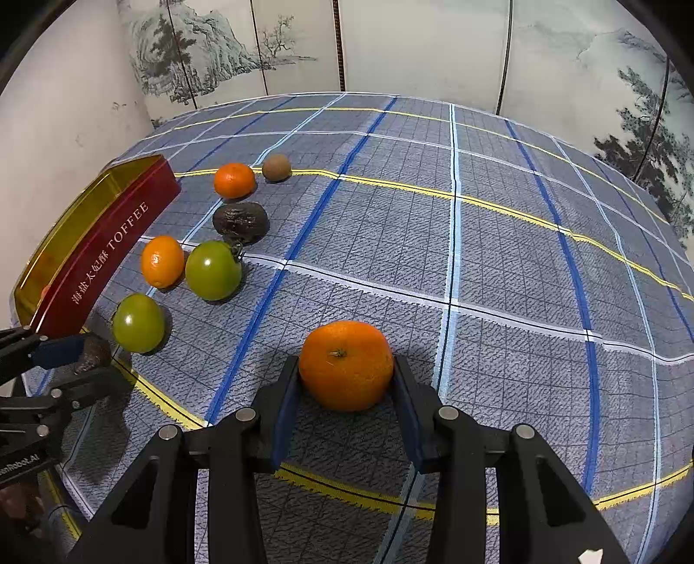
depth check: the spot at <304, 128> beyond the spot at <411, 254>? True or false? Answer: True
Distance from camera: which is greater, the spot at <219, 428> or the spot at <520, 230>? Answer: spot at <520, 230>
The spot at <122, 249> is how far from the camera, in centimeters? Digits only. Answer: 18.9
